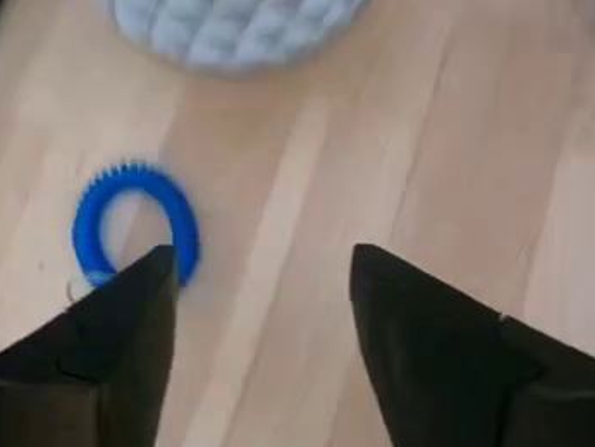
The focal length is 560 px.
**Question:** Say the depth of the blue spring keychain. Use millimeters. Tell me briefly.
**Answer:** Estimated at 223 mm.

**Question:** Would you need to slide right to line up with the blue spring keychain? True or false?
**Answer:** False.

